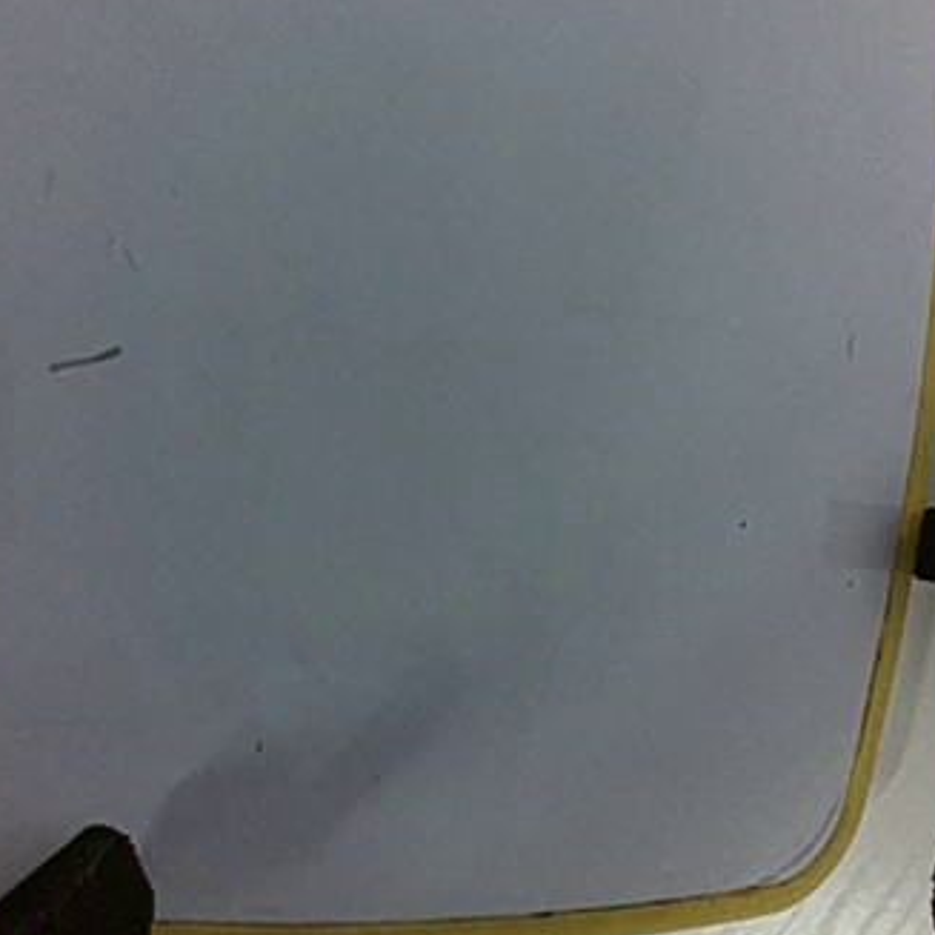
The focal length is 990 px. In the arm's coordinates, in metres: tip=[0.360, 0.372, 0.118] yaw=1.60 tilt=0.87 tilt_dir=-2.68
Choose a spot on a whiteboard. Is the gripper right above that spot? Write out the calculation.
Whiteboard: pixel (287, 358)
Where the gripper would land: (729, 805)
Error right in the picture ~ -0.027 m
Error up in the picture ~ 0.057 m
Picture right, in the arm's axes = (cos(yaw), sin(yaw)) = (cos(1.60), sin(1.60)) = (-0.029, 1.000)
Picture up, in the arm's axes = (-sin(yaw), cos(yaw)) = (-1.000, -0.029)
Move = error right * picture right + error up * picture up = -0.027 * (-0.029, 1.000) + 0.057 * (-1.000, -0.029) = (-0.056, -0.029) m
Target = tip + move = (0.360, 0.372) + (-0.056, -0.029) = (0.304, 0.343) m
Distance to move = sqrt((-0.056)**2 + (-0.029)**2) = 0.063 m
Lined up (within 0.02 m)? 0.063 >= 0.02, so no
